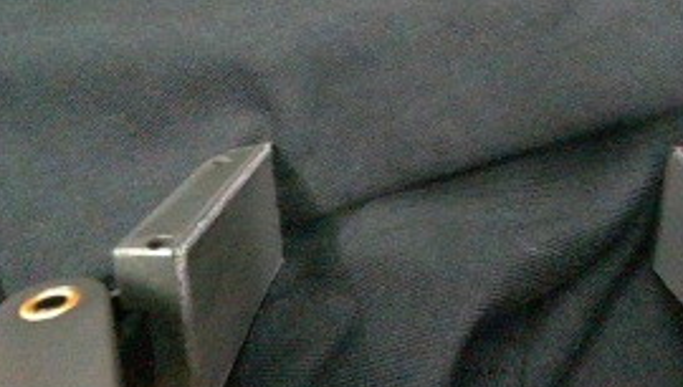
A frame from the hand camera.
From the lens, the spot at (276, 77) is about 106 mm away.
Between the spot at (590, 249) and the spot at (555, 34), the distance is 40 mm.
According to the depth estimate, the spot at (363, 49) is 104 mm from the camera.
